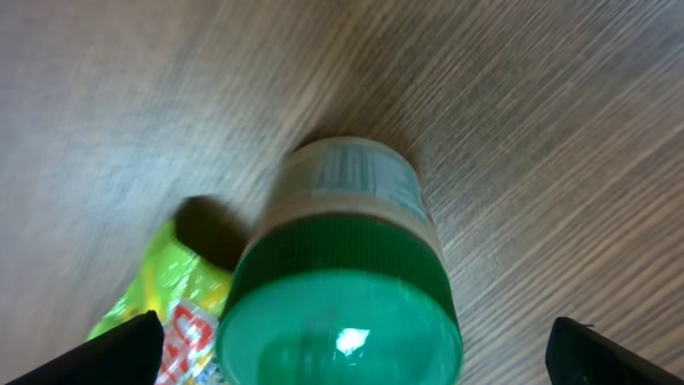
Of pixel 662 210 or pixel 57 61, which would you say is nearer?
pixel 57 61

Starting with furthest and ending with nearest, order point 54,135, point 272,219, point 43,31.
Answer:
1. point 54,135
2. point 43,31
3. point 272,219

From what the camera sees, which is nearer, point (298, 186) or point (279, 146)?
point (298, 186)

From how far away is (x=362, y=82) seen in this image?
6.07 inches

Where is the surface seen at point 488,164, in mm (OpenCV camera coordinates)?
(63, -12, 169)

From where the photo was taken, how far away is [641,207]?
0.177 metres

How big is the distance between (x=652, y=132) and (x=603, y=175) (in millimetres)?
25

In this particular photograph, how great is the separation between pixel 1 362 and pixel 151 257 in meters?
0.150

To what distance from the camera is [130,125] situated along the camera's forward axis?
167 mm

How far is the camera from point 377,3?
0.460 feet

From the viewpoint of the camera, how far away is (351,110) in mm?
160

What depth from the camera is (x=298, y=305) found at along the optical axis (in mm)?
99

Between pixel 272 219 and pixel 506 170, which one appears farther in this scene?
pixel 506 170

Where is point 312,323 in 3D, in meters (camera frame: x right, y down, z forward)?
(-0.007, 0.033, 0.101)

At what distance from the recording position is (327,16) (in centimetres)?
14.3

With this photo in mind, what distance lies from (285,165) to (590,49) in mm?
124

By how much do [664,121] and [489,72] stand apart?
77 millimetres

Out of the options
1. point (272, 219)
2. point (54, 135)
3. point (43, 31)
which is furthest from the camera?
point (54, 135)

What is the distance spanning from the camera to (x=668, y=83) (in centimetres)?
14.9

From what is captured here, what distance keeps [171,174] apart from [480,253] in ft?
0.485

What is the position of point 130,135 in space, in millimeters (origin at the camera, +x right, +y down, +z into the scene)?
(-88, -24, 169)

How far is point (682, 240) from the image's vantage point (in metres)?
0.185

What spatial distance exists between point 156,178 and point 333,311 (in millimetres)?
118
